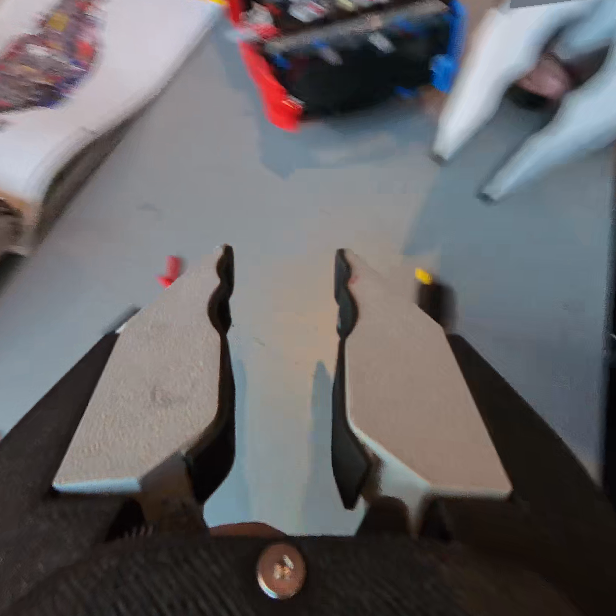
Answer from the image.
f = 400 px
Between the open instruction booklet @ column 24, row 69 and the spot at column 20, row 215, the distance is 148 mm.
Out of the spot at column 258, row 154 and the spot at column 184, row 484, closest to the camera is the spot at column 184, row 484.
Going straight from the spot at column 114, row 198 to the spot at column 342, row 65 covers 169 mm.
